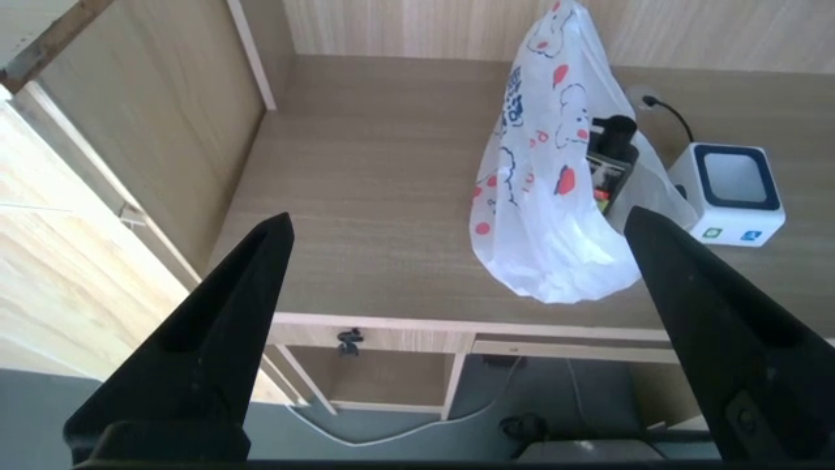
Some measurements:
Input: Tell me the width of the scanner in the real world. Use cm. Leave out the unit.
Output: 10.5
Input: depth from camera for the scanner
Use cm. Leave out the unit.
Output: 50.0
